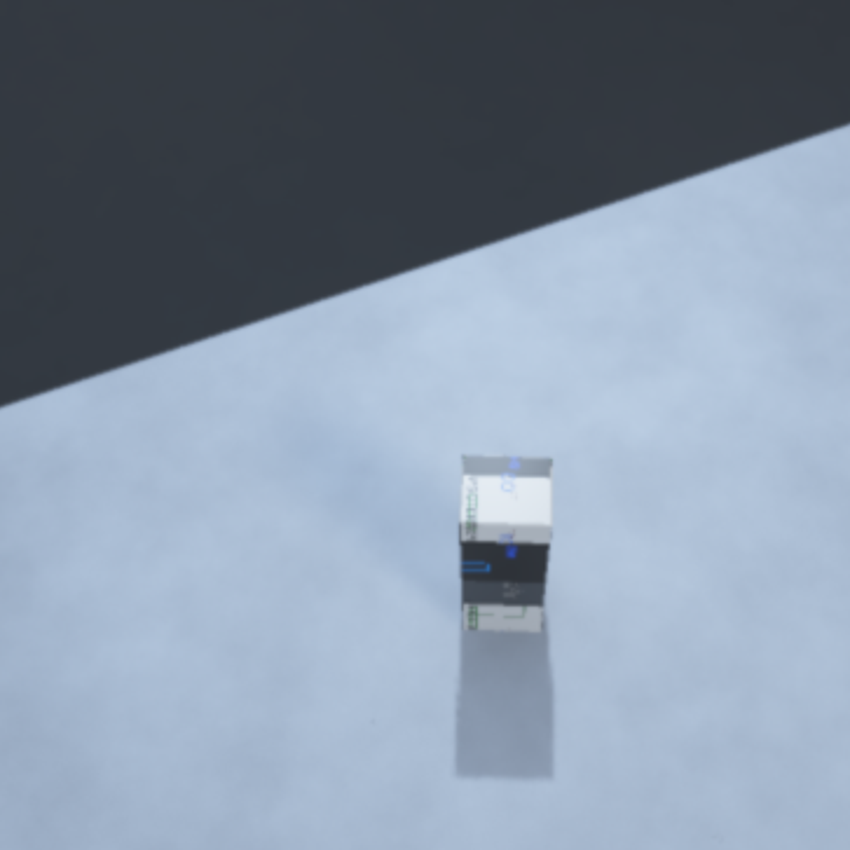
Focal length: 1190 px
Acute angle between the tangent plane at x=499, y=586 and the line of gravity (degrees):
0
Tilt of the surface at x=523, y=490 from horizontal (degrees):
0
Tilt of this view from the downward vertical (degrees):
34
